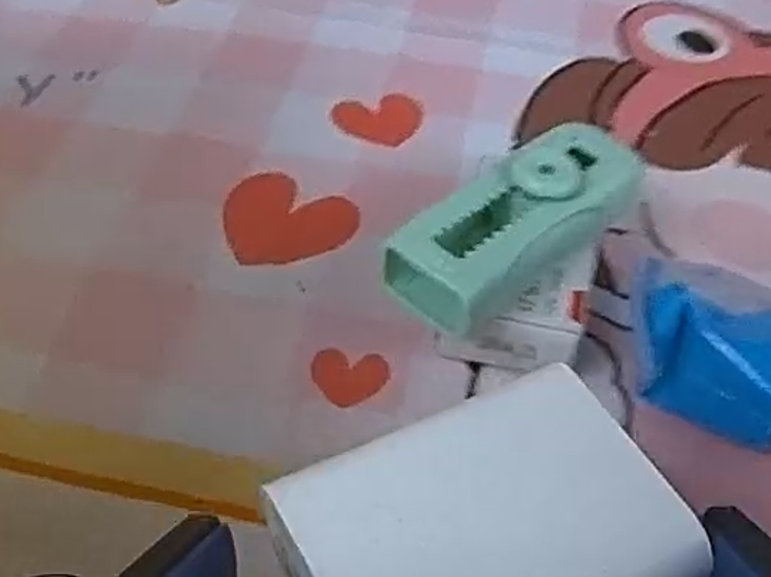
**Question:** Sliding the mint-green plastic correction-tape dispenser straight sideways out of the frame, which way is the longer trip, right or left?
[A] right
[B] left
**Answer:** B

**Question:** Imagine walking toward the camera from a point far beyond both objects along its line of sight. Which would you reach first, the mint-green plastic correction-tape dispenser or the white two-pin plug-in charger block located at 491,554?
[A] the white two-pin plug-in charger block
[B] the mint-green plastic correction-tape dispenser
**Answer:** B

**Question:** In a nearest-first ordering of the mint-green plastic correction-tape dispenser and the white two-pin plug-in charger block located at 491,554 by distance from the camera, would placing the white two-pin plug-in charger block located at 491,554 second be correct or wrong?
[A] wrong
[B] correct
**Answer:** A

